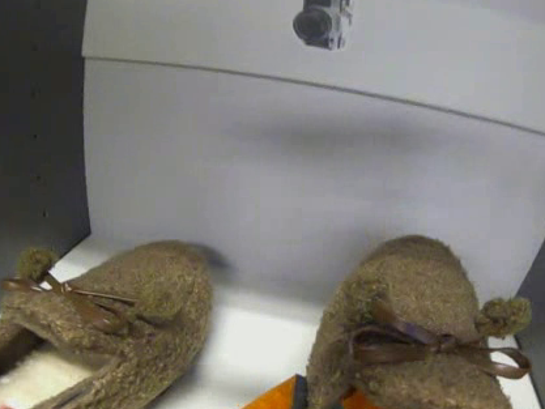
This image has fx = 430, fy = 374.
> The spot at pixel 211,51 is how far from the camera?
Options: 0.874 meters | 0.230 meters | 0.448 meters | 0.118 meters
0.230 meters
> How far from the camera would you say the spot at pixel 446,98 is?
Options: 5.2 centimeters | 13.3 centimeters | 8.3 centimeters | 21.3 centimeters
21.3 centimeters
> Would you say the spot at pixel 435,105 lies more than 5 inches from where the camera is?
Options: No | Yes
Yes
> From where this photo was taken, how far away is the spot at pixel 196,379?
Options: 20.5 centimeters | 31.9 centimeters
20.5 centimeters
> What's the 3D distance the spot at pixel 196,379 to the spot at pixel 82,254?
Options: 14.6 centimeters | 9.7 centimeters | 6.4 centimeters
14.6 centimeters
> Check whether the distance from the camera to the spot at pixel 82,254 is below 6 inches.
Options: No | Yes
No
